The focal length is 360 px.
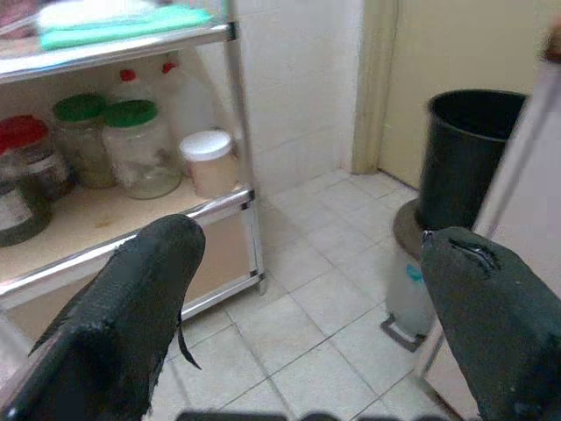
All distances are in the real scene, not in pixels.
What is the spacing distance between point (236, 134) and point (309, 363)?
0.59 m

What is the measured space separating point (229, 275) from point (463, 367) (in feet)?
2.98

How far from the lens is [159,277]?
2.86 inches

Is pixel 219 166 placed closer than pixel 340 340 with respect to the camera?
Yes

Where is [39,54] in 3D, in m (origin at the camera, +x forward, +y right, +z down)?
(0.532, -0.370, -0.238)

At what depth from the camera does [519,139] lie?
0.41 metres

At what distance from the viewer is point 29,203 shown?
740mm

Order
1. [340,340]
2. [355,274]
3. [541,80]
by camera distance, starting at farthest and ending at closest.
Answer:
[355,274]
[340,340]
[541,80]

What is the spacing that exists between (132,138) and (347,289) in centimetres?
71.4

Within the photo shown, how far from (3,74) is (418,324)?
0.97 m

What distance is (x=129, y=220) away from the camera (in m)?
0.78

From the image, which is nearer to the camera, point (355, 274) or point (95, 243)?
point (95, 243)

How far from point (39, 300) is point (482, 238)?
807mm

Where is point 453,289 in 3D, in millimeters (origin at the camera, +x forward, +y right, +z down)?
(82, 40, 18)

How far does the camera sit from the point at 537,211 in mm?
432

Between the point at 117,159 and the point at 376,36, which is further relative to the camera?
the point at 376,36

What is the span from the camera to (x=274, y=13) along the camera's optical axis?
1.05 metres

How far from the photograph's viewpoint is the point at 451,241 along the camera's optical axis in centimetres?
8.6

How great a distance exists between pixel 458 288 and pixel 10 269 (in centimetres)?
83.3

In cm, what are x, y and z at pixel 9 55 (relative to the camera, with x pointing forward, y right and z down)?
(54.1, -42.1, -24.0)

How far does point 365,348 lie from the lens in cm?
91.9

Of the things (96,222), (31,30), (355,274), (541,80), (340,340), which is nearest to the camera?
(541,80)

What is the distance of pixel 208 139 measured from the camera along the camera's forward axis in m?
0.81
